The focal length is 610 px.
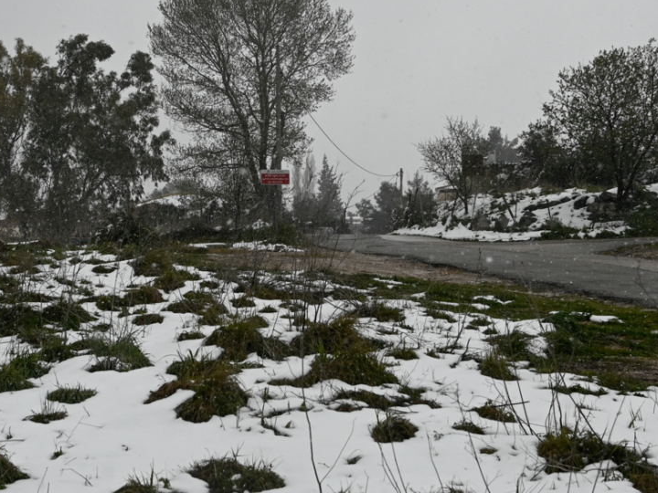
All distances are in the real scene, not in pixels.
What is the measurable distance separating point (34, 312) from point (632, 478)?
15.4 feet

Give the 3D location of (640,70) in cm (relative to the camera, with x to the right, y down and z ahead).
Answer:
(963, -550, 1977)

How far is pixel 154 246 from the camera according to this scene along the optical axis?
9110 millimetres

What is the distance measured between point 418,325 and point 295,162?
15458 mm

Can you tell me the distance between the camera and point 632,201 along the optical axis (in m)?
20.8

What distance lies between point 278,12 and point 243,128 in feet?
12.5

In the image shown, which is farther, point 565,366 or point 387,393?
point 565,366

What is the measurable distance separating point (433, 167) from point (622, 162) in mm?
10677

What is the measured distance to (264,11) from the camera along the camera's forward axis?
18884mm

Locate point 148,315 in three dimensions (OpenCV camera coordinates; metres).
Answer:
(-1.62, 0.62, 5.33)

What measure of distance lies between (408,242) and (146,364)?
49.0 ft

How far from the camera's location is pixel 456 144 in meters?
29.6

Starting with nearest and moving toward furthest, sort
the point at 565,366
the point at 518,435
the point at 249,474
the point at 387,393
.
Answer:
the point at 249,474, the point at 518,435, the point at 387,393, the point at 565,366

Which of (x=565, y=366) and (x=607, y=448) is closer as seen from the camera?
(x=607, y=448)

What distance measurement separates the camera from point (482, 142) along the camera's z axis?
31721mm

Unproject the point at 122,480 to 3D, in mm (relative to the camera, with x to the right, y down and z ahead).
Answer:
(-852, 967, 2470)

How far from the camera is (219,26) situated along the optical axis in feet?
62.2

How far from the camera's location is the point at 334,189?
5.14 m

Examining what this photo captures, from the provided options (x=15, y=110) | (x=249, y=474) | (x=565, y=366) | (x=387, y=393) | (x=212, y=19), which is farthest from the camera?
(x=15, y=110)

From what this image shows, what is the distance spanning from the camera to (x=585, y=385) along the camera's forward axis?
12.5 feet

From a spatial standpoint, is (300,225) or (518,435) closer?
(518,435)

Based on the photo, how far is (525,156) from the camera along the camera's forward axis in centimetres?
3236

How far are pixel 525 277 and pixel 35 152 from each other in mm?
23266
